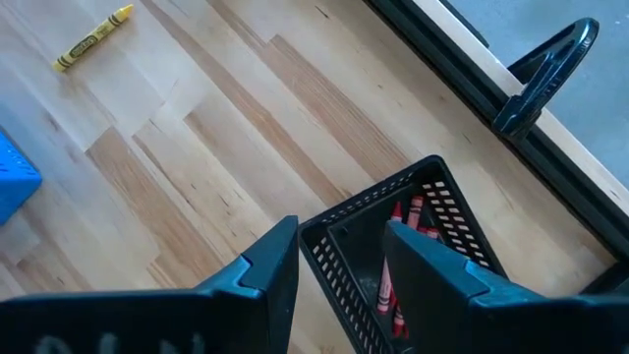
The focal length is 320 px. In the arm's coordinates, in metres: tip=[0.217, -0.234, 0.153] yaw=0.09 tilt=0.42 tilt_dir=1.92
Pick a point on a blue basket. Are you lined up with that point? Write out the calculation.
Blue basket: pixel (21, 178)
Spot straight below the gripper: (353, 210)
Offset right in the image ≈ -0.282 m
Offset up in the image ≈ 0.022 m
Image right, in the arm's axes = (cos(yaw), sin(yaw)) = (cos(0.09), sin(0.09)) = (0.996, 0.090)
Image up, in the arm's axes = (-sin(yaw), cos(yaw)) = (-0.090, 0.996)
Move = offset right × image right + offset up × image up = -0.282 × (0.996, 0.090) + 0.022 × (-0.090, 0.996) = (-0.283, -0.003) m
Goal = tip + move = (0.217, -0.234) + (-0.283, -0.003) = (-0.066, -0.237) m
Distance to move = √((-0.283)² + (-0.003)²) = 0.283 m
Lined up (within 0.02 m)? 0.283 ≥ 0.02, so no
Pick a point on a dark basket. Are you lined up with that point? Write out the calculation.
Dark basket: pixel (341, 234)
Spot straight below the gripper: (353, 210)
Offset right in the image ≈ -0.010 m
Offset up in the image ≈ -0.023 m
Image right, in the arm's axes = (cos(yaw), sin(yaw)) = (cos(0.09), sin(0.09)) = (0.996, 0.090)
Image up, in the arm's axes = (-sin(yaw), cos(yaw)) = (-0.090, 0.996)
Move = offset right × image right + offset up × image up = -0.010 × (0.996, 0.090) + (-0.023) × (-0.090, 0.996) = (-0.008, -0.024) m
Goal = tip + move = (0.217, -0.234) + (-0.008, -0.024) = (0.209, -0.258) m
Distance to move = √((-0.008)² + (-0.024)²) = 0.025 m
Lined up (within 0.02 m)? 0.025 ≥ 0.02, so no
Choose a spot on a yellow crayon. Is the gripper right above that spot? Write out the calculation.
Yellow crayon: pixel (116, 19)
Spot straight below the gripper: (353, 210)
Offset right in the image ≈ -0.214 m
Offset up in the image ≈ 0.168 m
Image right, in the arm's axes = (cos(yaw), sin(yaw)) = (cos(0.09), sin(0.09)) = (0.996, 0.090)
Image up, in the arm's axes = (-sin(yaw), cos(yaw)) = (-0.090, 0.996)
Move = offset right × image right + offset up × image up = -0.214 × (0.996, 0.090) + 0.168 × (-0.090, 0.996) = (-0.228, 0.148) m
Goal = tip + move = (0.217, -0.234) + (-0.228, 0.148) = (-0.011, -0.086) m
Distance to move = √((-0.228)² + 0.148²) = 0.272 m
Lined up (within 0.02 m)? 0.272 ≥ 0.02, so no
